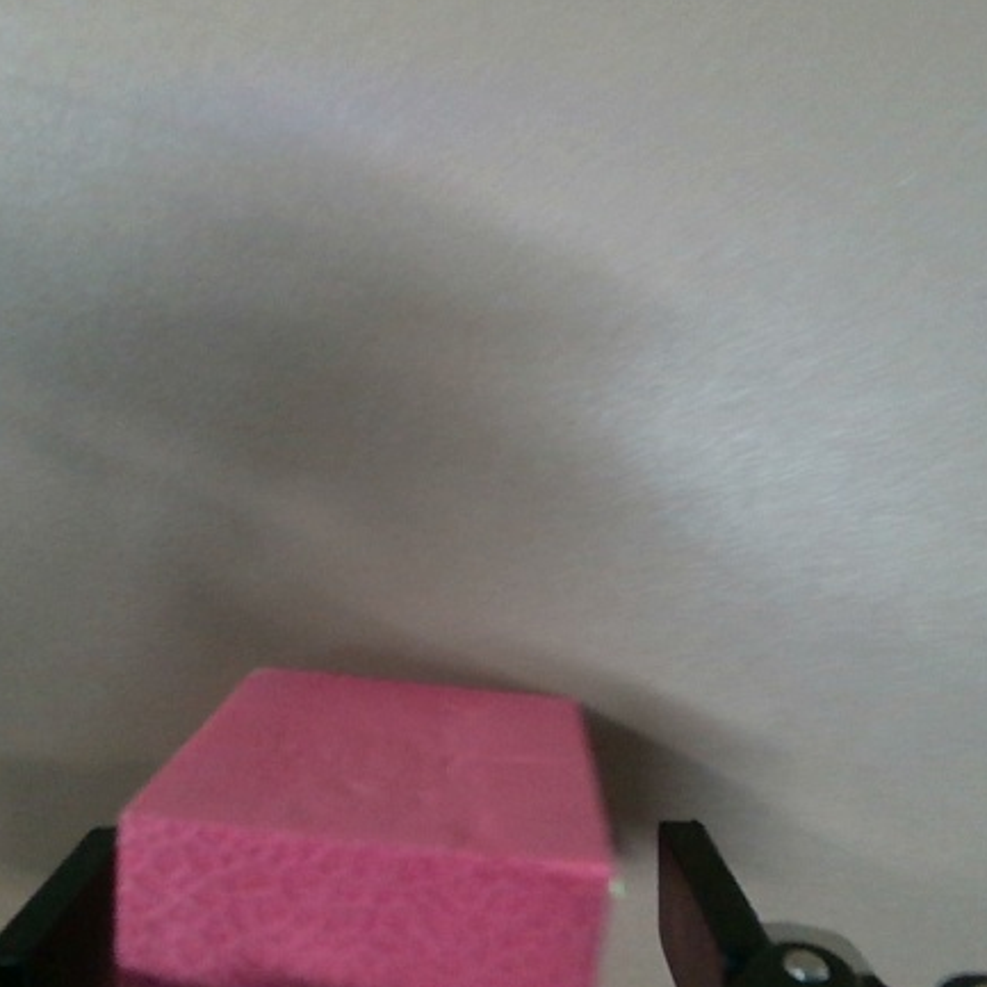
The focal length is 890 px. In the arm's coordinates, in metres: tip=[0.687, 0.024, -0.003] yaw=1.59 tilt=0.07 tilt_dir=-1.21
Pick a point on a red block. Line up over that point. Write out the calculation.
Red block: pixel (374, 878)
Where the gripper would land: (400, 835)
Error right in the image ≈ 0.004 m
Error up in the image ≈ 0.026 m (measured parallel to the ground, though from here the point appears below the landing spot)
Image right, in the arm's axes = (cos(yaw), sin(yaw)) = (cos(1.59), sin(1.59)) = (-0.019, 1.000)
Image up, in the arm's axes = (-sin(yaw), cos(yaw)) = (-1.000, -0.019)
Move = error right × image right + error up × image up = 0.004 × (-0.019, 1.000) + 0.026 × (-1.000, -0.019) = (-0.026, 0.004) m
Target = tip + move = (0.687, 0.024) + (-0.026, 0.004) = (0.661, 0.028) m
Length of the move = √((-0.026)² + 0.004²) = 0.026 m
Lined up before the move (within 0.02 m)? 0.026 ≥ 0.02, so no
